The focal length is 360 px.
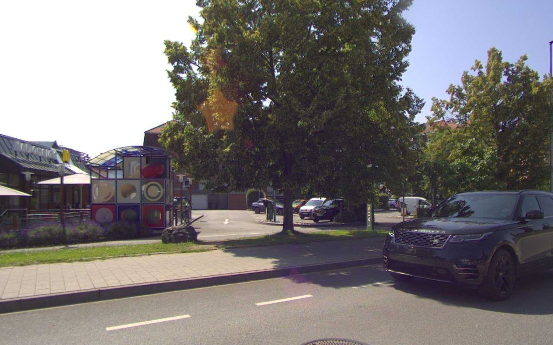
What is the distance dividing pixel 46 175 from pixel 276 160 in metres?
21.9

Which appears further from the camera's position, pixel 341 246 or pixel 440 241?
pixel 341 246

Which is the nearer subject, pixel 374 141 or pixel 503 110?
pixel 374 141

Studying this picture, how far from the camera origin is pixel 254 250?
29.2ft

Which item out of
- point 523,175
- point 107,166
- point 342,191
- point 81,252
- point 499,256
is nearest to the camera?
point 499,256

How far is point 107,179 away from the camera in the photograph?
20132mm

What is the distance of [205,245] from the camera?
9.21m

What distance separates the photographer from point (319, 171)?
12.0 meters

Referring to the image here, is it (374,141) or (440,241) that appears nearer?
(440,241)

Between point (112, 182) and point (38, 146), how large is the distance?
1099 cm

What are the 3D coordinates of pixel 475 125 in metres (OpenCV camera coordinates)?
(13.40, -3.05, 24.83)

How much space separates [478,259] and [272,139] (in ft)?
22.3

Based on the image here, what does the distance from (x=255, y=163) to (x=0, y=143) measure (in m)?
18.3

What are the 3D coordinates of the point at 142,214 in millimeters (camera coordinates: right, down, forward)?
(-6722, 2049, 18012)

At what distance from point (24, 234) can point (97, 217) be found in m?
4.34

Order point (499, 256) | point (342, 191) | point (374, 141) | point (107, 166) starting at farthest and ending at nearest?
point (107, 166), point (342, 191), point (374, 141), point (499, 256)

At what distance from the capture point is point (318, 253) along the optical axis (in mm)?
8809

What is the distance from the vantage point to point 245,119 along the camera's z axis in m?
12.1

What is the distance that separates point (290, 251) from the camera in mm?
9024

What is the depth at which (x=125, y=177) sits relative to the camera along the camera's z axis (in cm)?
1800

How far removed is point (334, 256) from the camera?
8.39 metres

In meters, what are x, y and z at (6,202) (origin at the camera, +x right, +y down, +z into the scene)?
(-16.34, 1.71, 21.60)

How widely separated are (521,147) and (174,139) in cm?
1988
